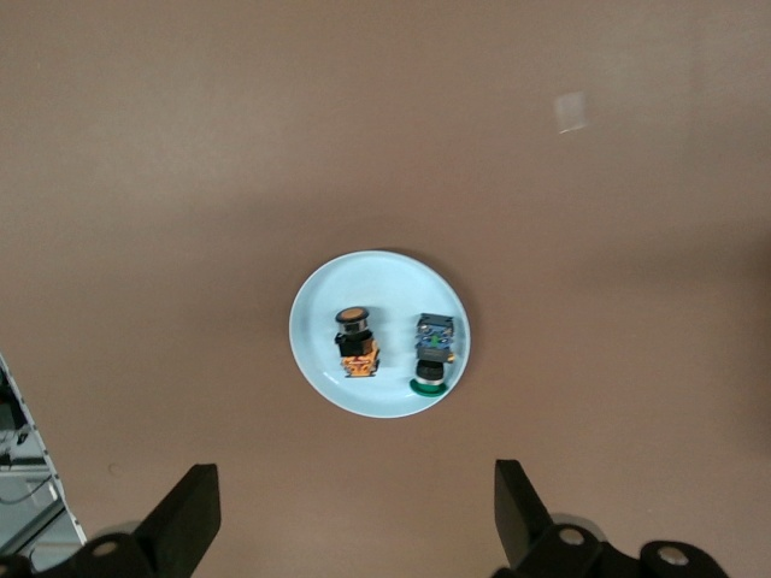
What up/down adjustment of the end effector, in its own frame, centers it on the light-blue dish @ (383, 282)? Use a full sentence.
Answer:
The TCP, moving up or down in the gripper frame to center on the light-blue dish @ (383, 282), needs to go 0.05 m up.
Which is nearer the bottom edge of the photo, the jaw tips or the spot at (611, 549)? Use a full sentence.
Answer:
The spot at (611, 549) is closer to the bottom edge than the jaw tips.
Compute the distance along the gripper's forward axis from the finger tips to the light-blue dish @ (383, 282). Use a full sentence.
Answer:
The remaining forward travel before the fingers are even with the light-blue dish @ (383, 282) is 0.30 m.
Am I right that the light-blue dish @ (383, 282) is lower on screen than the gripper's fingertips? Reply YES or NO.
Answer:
NO.
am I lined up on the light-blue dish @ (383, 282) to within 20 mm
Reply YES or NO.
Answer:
NO
